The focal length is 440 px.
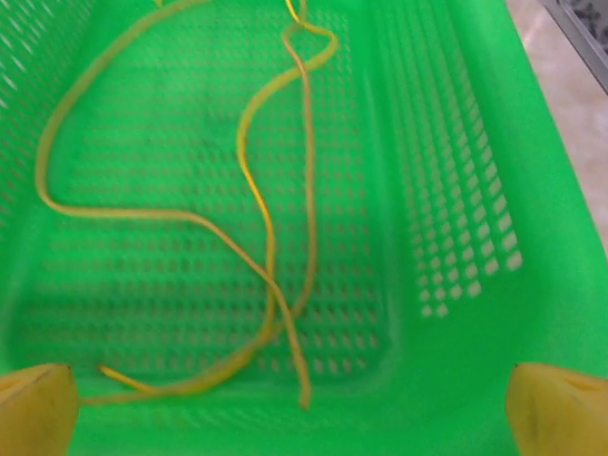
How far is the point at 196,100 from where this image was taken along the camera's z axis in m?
0.280

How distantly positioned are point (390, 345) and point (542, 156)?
0.343 feet

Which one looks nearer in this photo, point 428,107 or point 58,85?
point 428,107

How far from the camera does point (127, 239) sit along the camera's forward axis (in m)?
0.228

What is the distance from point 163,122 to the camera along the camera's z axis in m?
0.270

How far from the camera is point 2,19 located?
0.723ft

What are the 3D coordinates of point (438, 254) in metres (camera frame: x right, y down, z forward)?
(0.058, 0.012, 0.192)

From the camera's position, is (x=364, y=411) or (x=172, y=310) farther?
(x=172, y=310)

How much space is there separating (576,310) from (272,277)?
13.3cm

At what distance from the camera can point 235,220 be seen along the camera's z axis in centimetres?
23.6

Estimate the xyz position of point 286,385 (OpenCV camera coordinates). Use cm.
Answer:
(-0.8, 6.9, 19.4)

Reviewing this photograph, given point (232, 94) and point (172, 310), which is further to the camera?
point (232, 94)

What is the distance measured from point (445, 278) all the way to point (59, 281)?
18.4 centimetres

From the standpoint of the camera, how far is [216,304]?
0.697ft

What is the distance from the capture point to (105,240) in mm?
227

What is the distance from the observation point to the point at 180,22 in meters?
0.318

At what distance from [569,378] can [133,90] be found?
0.283 meters
